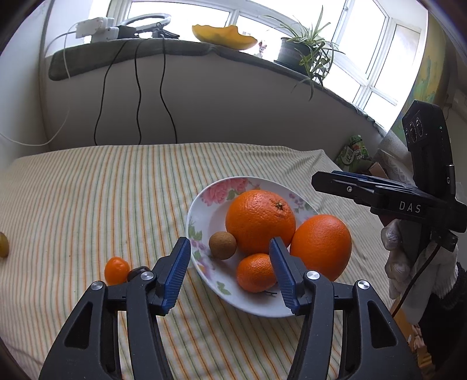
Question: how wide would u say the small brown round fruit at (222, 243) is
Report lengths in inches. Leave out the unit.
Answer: 1.0

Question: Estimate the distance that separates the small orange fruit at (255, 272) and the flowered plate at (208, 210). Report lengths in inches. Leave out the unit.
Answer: 3.6

